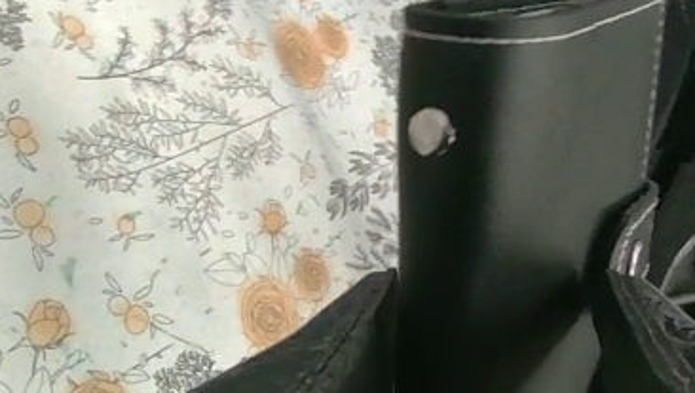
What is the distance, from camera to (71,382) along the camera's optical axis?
13.52 inches

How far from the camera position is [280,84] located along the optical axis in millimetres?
495

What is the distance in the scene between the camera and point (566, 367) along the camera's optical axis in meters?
0.145

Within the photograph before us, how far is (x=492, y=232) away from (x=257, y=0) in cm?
40.7

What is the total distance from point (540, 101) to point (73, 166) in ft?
0.966

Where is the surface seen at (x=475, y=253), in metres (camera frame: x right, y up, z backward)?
(0.020, -0.009, -0.123)

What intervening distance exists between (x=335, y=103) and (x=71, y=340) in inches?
9.35

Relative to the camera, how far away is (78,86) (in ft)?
1.278

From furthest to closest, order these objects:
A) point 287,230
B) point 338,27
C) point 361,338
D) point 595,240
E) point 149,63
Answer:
point 338,27 > point 287,230 > point 149,63 > point 595,240 > point 361,338

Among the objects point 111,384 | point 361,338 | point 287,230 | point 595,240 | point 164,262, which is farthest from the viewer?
point 287,230

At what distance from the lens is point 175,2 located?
1.484 ft

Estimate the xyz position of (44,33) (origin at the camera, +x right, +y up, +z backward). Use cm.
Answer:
(-12.8, 7.1, -38.5)

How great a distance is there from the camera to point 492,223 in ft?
0.396

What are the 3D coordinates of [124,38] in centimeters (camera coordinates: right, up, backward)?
(-10.3, 7.5, -41.8)

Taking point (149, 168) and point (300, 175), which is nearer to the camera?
point (149, 168)

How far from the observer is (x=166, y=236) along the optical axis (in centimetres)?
39.9

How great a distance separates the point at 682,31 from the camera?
0.215m

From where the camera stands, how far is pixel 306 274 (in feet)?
1.517

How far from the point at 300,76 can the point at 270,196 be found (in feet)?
0.302

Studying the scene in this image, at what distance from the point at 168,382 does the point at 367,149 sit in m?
0.219

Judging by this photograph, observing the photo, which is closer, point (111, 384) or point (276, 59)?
point (111, 384)

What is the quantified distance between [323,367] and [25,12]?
0.329m

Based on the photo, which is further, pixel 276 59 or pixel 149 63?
pixel 276 59
